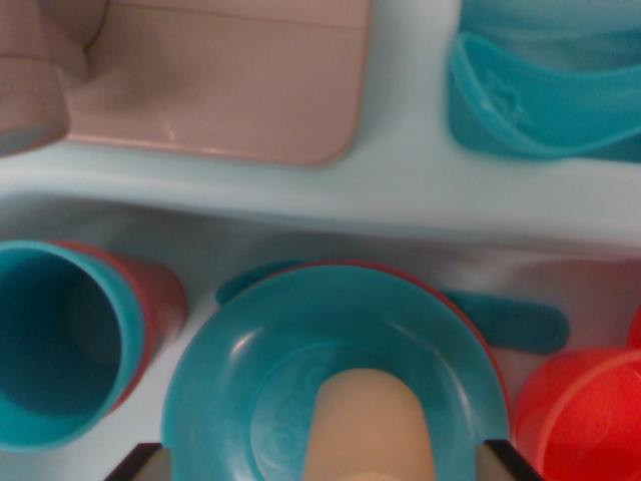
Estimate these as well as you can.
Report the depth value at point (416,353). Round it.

19 centimeters

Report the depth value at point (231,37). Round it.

18 centimeters

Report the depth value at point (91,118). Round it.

18 centimeters

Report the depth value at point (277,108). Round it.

18 centimeters

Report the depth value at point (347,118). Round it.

18 centimeters

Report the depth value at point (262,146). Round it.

18 centimeters

